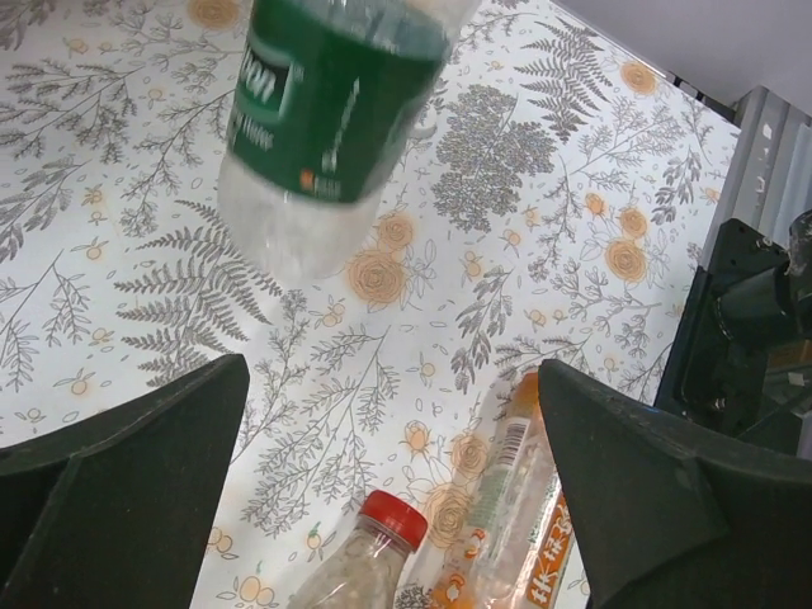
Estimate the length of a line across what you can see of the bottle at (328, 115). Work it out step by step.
Actual size ≈ 5.8 cm
Edge pixels: (240, 73), (401, 150)
Apparent size = sqrt((401 - 240)^2 + (150 - 73)^2) = 178 px
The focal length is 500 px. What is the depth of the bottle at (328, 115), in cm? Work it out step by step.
Depth = focal length * actual size / apparent size = 500 * 5.8 / 178 = 16.3 cm
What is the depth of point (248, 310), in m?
0.335
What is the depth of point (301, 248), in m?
0.188
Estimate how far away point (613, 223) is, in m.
0.434
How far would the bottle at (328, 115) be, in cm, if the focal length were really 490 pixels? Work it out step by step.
Depth = focal length * actual size / apparent size = 490 * 5.8 / 178 = 16.0 cm
